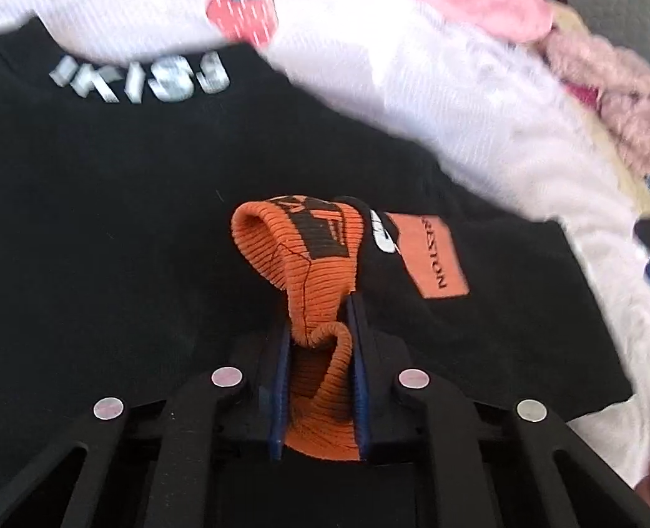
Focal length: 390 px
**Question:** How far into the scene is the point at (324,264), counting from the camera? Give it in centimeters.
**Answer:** 11.7 cm

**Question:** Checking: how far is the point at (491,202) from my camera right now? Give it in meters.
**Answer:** 0.250 m

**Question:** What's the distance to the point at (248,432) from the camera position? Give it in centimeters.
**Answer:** 7.1 cm

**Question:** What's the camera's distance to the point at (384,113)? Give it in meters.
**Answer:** 0.233 m

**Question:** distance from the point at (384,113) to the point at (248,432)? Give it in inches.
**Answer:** 8.4 in

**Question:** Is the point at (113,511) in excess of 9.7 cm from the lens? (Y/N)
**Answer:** N

